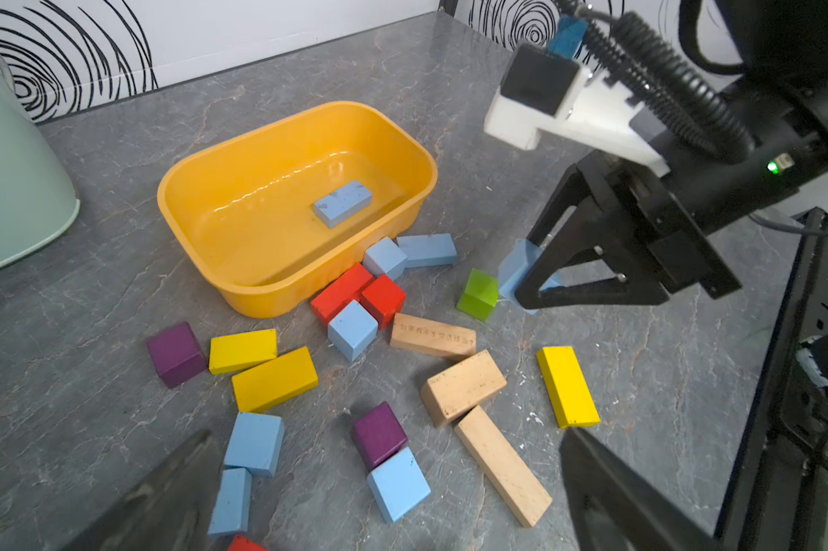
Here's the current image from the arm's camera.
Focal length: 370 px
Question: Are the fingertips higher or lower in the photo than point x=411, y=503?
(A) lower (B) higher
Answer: B

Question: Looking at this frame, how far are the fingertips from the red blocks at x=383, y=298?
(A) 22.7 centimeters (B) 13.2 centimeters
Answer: A

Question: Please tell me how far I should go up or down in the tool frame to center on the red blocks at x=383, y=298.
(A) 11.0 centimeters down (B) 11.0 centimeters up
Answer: A

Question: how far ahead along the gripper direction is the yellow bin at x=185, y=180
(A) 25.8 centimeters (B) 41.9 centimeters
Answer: A

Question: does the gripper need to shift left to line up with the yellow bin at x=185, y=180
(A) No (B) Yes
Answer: B

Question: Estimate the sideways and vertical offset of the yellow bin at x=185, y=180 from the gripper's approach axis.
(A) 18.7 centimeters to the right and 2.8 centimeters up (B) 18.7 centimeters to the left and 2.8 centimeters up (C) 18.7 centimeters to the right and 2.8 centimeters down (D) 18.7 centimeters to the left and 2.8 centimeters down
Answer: D

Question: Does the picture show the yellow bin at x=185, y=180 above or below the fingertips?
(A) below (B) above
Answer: B

